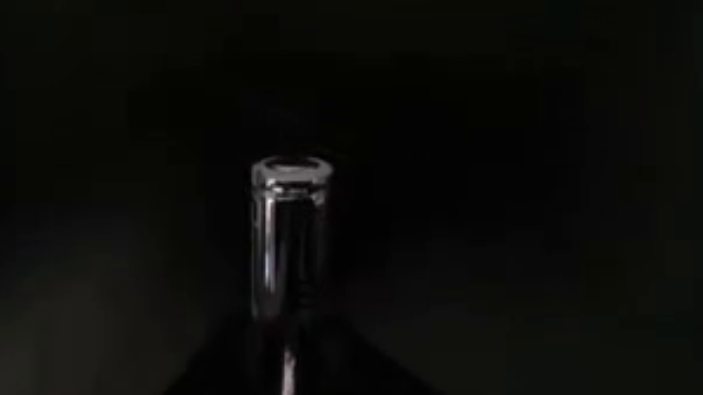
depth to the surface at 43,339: 12.0 centimeters
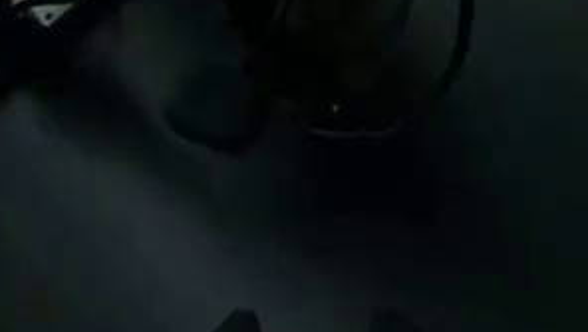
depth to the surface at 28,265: 48.4 centimeters
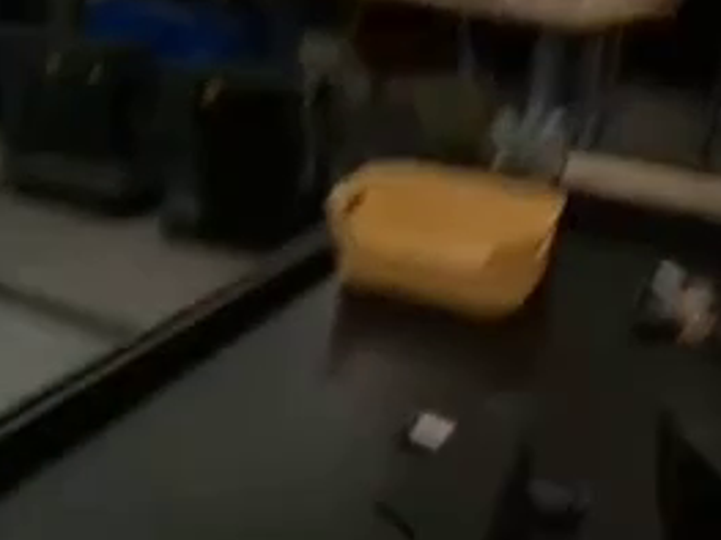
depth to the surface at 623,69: 357.2 centimeters
